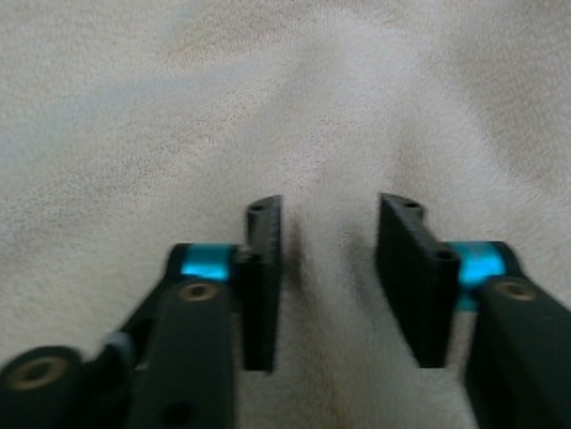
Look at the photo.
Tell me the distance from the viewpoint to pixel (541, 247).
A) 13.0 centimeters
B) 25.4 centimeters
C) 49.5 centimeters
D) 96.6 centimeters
A) 13.0 centimeters
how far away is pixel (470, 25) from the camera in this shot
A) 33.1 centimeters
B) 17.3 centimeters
B) 17.3 centimeters
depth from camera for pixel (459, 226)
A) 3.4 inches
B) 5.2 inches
B) 5.2 inches
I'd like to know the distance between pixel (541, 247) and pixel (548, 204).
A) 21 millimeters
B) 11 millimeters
A) 21 millimeters
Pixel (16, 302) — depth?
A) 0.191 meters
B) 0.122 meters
B) 0.122 meters
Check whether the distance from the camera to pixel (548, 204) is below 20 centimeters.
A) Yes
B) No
A) Yes
